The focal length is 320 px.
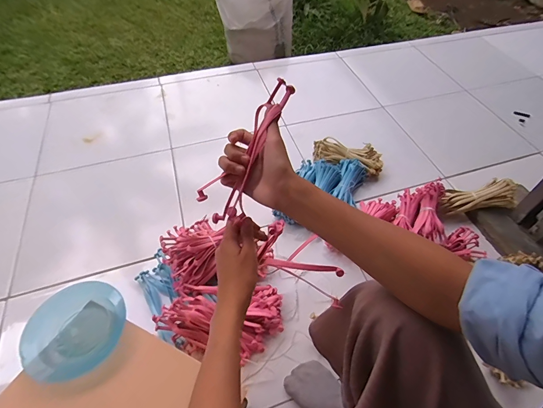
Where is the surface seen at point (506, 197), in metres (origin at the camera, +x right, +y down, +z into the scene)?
(0.595, -0.016, 0.771)

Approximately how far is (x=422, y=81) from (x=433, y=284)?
55.58 inches

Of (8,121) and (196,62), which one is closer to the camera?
(8,121)

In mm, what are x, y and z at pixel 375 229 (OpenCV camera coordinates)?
(111, 27, 336)

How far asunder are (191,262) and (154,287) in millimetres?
120

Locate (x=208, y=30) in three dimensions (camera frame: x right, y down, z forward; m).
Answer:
(-0.393, -1.095, 2.047)

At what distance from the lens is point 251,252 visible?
38.9 centimetres

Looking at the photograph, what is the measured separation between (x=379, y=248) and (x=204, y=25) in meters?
2.178

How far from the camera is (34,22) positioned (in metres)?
2.062

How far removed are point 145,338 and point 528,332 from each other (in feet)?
1.509

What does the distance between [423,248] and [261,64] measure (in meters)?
1.273

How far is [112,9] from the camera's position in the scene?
2184mm

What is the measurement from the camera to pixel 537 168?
961mm

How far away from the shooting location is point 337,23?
1.866 metres

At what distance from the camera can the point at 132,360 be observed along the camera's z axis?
46.4cm

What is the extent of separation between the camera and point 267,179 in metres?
0.378

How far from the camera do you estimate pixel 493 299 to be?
25.1 cm

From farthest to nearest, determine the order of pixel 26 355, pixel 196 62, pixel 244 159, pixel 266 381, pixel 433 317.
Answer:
1. pixel 196 62
2. pixel 266 381
3. pixel 26 355
4. pixel 244 159
5. pixel 433 317

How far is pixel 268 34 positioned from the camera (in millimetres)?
1501

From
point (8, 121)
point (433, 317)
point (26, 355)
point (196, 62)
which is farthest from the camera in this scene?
point (196, 62)

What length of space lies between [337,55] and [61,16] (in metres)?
1.857

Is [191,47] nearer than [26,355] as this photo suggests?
No

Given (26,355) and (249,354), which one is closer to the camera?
(26,355)
